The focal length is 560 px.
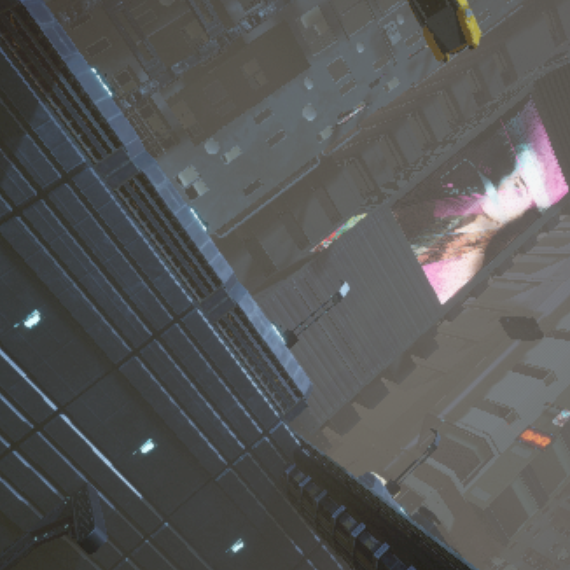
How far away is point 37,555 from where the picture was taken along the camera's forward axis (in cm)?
1945

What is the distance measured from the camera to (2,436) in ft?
61.6

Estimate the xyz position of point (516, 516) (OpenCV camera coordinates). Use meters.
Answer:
(22.79, 22.90, 52.48)

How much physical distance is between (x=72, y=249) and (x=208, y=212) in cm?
1524

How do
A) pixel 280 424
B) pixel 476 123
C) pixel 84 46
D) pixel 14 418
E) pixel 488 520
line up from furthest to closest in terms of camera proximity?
1. pixel 488 520
2. pixel 476 123
3. pixel 84 46
4. pixel 280 424
5. pixel 14 418

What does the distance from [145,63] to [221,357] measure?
17.1 meters

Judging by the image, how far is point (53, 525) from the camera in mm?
18486

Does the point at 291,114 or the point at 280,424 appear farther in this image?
the point at 291,114

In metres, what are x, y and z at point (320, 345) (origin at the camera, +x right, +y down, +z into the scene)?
(2.35, 4.04, 35.73)

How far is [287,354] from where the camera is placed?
2359 centimetres

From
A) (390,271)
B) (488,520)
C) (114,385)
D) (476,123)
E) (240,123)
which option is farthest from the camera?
(488,520)

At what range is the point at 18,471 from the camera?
18.8 meters

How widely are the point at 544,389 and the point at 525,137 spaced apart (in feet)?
90.1

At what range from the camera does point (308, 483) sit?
68.6ft

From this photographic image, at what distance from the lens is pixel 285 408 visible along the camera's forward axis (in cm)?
2340

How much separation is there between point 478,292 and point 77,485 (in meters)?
34.3

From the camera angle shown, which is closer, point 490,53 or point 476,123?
point 476,123

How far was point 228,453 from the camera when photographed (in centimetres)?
2184

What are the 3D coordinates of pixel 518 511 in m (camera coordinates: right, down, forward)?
(22.96, 22.38, 52.53)

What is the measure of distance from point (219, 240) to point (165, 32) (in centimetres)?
1208

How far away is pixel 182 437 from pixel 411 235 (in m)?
44.7

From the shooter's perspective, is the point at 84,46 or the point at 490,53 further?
the point at 490,53

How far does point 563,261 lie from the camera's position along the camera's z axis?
72397 mm
